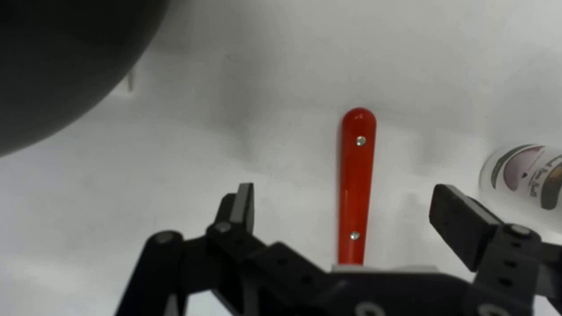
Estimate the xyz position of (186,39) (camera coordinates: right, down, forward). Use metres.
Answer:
(-0.050, -0.063, 0.172)

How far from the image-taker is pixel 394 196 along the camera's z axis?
18.2cm

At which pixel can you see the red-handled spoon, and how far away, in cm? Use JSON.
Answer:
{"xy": [356, 186], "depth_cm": 17.4}

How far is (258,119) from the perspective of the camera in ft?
0.583

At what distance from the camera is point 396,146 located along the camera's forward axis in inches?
6.99

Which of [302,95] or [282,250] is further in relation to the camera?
[302,95]

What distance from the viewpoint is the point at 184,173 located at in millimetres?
184

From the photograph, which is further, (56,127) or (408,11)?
(408,11)

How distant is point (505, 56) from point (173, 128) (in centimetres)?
18.0

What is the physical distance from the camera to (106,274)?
195mm

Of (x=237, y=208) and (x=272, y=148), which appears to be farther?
(x=272, y=148)

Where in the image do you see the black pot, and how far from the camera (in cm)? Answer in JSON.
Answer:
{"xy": [58, 64], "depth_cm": 10.1}

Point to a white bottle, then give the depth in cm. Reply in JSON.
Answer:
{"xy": [524, 188], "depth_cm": 14.7}

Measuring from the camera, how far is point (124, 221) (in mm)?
189

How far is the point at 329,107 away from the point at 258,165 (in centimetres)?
5.0

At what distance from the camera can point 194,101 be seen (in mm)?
177

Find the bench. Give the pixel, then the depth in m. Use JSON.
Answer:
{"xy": [129, 184], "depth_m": 0.186}

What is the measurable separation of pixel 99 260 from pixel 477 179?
0.222 meters

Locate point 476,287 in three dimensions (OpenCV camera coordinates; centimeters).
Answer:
(4.8, 3.2, 8.0)

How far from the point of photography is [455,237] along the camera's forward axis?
140 millimetres

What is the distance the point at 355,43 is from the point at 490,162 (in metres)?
0.096
